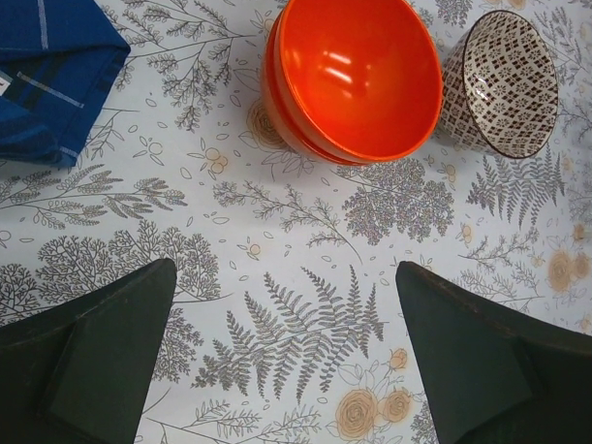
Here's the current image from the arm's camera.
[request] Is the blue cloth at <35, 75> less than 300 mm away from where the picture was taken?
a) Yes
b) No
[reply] a
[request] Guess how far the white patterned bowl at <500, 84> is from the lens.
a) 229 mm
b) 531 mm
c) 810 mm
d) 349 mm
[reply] d
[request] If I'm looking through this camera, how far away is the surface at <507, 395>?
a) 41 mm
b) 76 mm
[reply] b
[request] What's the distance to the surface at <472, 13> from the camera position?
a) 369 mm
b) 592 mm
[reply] a
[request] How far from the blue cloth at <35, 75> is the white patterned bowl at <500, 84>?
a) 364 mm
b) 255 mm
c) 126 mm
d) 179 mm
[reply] a
